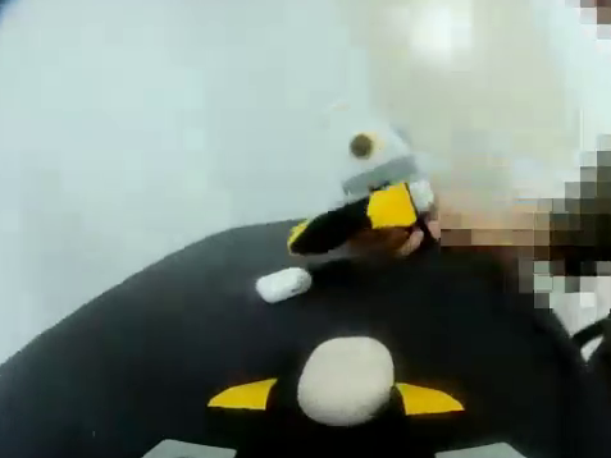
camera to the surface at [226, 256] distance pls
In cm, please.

50.0 centimeters.

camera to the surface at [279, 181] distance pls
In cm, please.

74.5 centimeters.

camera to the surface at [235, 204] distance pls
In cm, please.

80.5 centimeters.

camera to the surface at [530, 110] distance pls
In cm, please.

47.5 centimeters.

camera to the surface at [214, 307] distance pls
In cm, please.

28.6 centimeters.

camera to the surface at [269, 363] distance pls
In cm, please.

17.6 centimeters.

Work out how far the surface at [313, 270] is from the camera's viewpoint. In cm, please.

34.8 centimeters.

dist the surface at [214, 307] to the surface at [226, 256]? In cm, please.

22.2 centimeters.

